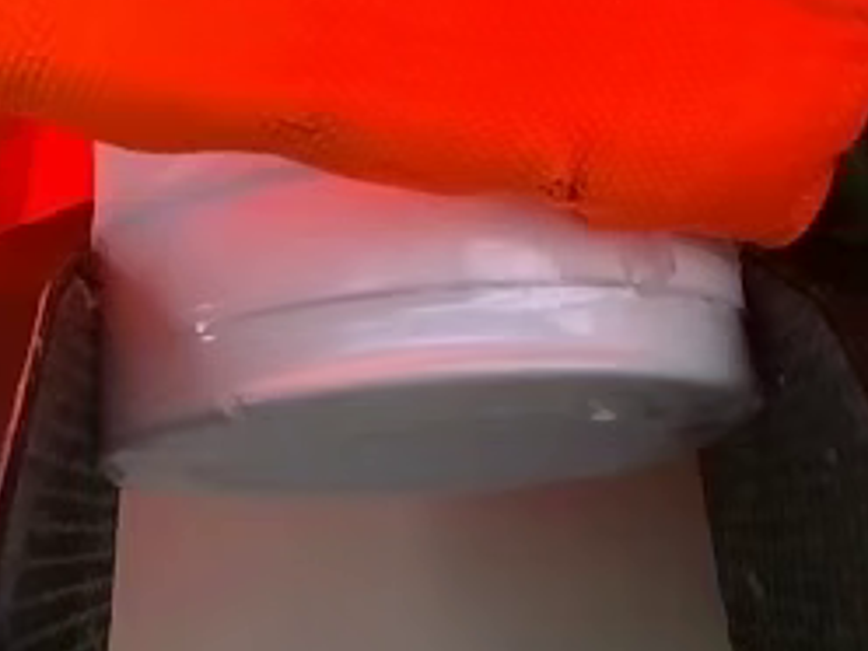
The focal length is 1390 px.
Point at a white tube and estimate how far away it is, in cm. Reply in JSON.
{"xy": [390, 323], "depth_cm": 6.6}
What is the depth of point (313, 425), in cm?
7.1
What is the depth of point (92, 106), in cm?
6.4
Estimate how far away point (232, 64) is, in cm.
6.3
